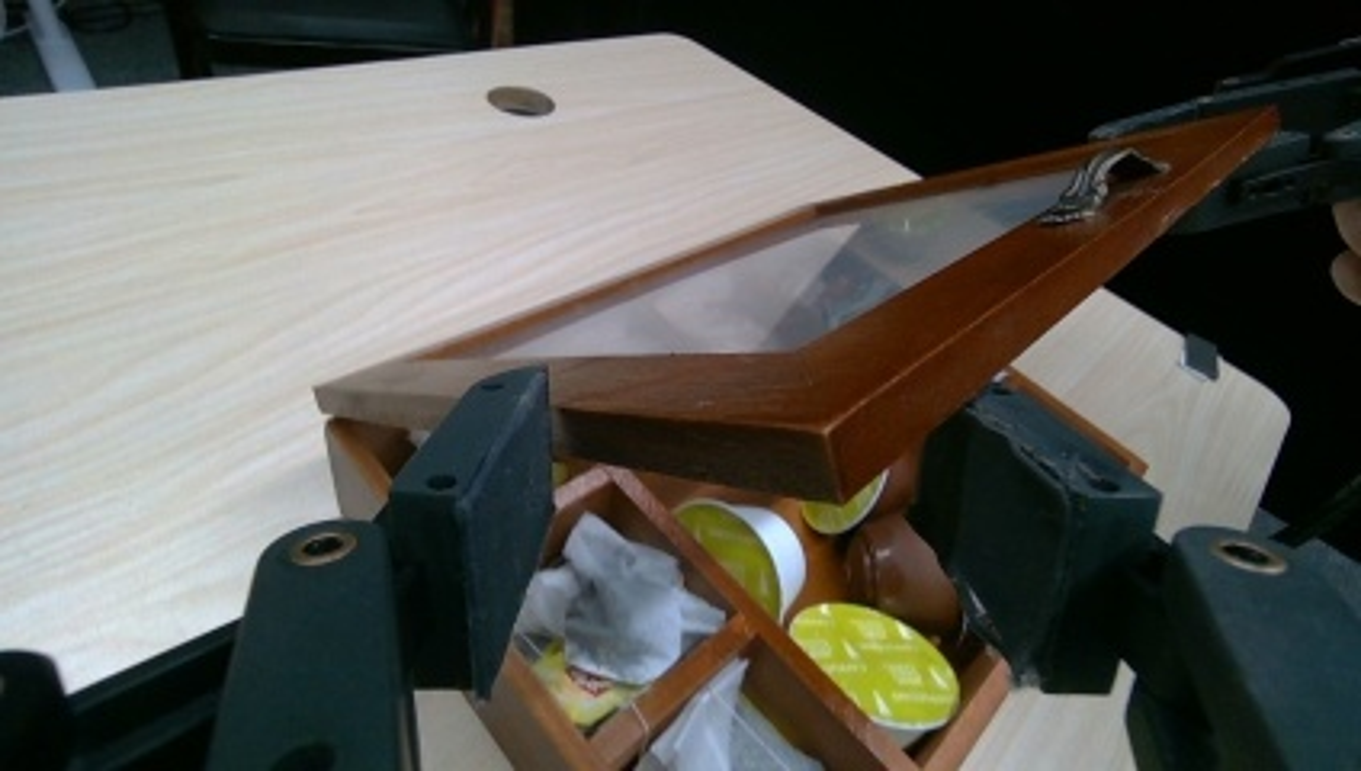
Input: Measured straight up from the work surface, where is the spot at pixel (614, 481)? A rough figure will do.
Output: 2 inches
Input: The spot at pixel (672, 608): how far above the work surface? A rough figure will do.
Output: 2 inches
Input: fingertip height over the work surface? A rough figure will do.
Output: 6 inches
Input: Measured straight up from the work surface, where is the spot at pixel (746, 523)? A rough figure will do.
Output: 2 inches
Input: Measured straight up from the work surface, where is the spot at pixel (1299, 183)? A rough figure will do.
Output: 7 inches
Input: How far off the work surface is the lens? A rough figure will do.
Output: 9 inches
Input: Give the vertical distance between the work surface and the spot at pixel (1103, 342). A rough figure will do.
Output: 0 inches
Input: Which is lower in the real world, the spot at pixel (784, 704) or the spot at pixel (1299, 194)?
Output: the spot at pixel (784, 704)
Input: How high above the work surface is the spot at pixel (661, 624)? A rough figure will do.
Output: 2 inches
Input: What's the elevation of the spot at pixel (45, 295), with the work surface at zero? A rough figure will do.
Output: 0 inches
